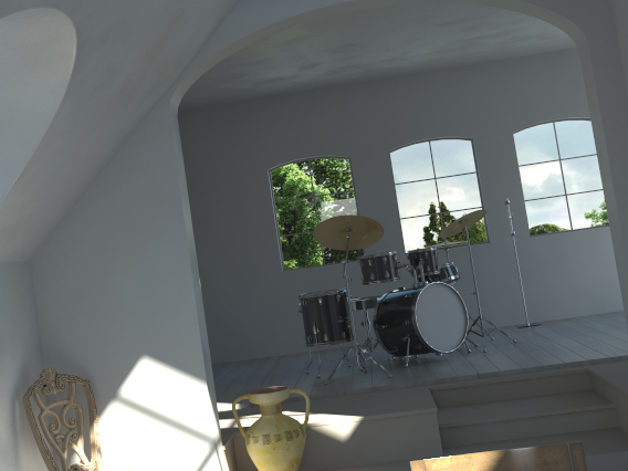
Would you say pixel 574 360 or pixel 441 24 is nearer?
pixel 574 360

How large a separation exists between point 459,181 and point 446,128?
0.62 m

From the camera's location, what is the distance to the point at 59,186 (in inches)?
219

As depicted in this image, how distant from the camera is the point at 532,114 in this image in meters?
11.1

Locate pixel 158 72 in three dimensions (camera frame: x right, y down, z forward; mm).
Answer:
(-910, -955, 5657)

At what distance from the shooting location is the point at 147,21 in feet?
16.0

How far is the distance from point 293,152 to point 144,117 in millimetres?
5231

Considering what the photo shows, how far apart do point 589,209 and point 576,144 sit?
0.74 m

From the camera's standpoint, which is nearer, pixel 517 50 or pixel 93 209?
pixel 93 209

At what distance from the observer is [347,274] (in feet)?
36.7

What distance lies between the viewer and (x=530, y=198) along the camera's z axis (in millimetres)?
11181

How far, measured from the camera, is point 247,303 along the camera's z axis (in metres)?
11.2

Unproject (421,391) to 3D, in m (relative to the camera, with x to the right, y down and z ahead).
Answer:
(0.79, 1.16, 7.46)

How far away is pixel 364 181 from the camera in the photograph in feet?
36.7

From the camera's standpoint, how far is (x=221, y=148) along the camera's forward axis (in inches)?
443

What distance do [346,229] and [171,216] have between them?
2.87 m

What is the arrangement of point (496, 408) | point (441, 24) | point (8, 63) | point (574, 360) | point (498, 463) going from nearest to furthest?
point (498, 463) < point (8, 63) < point (496, 408) < point (574, 360) < point (441, 24)

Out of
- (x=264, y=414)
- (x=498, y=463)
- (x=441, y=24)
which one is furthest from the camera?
(x=441, y=24)

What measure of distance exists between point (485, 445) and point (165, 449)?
87.5 inches

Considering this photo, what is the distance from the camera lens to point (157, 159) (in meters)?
6.09

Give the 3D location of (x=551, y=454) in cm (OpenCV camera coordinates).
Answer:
(64, 59, 277)

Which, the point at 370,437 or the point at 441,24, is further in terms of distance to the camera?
the point at 441,24

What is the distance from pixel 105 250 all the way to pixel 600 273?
6639 mm
